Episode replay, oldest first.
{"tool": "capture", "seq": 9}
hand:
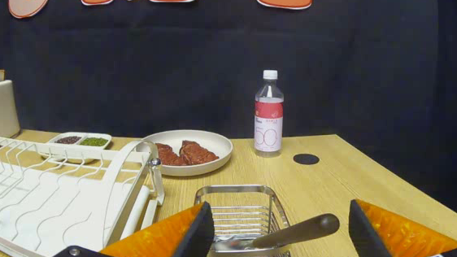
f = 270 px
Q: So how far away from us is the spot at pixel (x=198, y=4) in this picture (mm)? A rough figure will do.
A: Approximately 601 millimetres.
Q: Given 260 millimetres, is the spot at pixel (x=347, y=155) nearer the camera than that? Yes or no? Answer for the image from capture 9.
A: no
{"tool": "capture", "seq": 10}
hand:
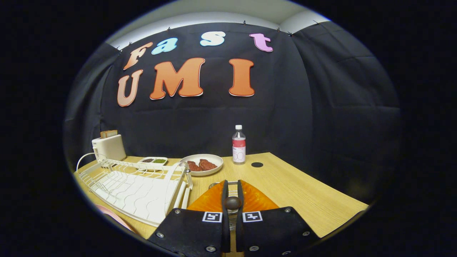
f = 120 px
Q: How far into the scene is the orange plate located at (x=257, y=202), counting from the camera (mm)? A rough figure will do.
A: Close to 88 millimetres.
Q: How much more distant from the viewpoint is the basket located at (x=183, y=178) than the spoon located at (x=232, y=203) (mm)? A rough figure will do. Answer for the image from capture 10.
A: 177 millimetres, approximately.
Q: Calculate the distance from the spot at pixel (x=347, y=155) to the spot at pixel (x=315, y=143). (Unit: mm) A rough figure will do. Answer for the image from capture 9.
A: It's about 98 millimetres.
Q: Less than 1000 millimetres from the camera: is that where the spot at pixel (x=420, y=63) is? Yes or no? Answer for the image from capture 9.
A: yes
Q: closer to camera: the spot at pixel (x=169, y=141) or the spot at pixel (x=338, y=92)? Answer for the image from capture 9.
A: The nearer one is the spot at pixel (x=169, y=141).
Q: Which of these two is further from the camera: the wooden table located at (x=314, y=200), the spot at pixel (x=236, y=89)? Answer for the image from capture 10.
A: The spot at pixel (x=236, y=89) is further.
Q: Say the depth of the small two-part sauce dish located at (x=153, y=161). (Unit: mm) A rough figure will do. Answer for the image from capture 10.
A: Approximately 461 millimetres.
